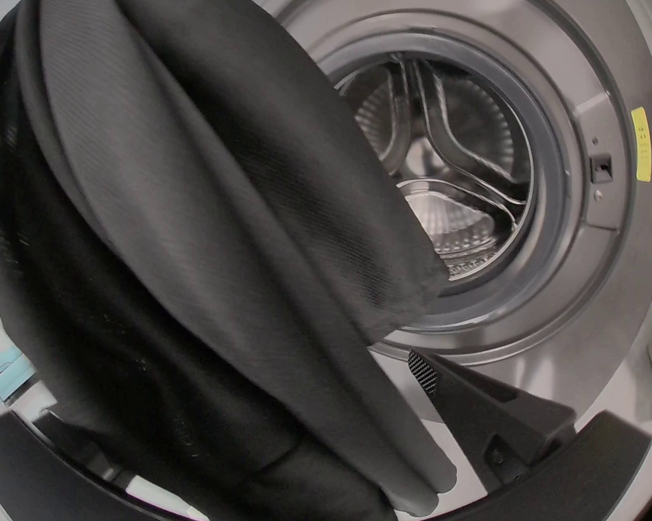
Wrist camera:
depth of point (315, 48)
[cm] Number only.
14.6

What is the distance between the camera and point (443, 190) in cm? Number only.
41.2

How long would a straight line from point (403, 143) to point (465, 201) be in cm? Number only.
17.7

How far back from the lens is point (403, 143) in cm? Number only.
38.6

Estimate how far from the lens point (433, 347) is. [cm] Number only.
27.0

Give the depth of point (465, 201) relative to the camera. [cm] Number only.
40.3

Tell which is farther away: point (404, 92) or point (320, 48).
point (404, 92)

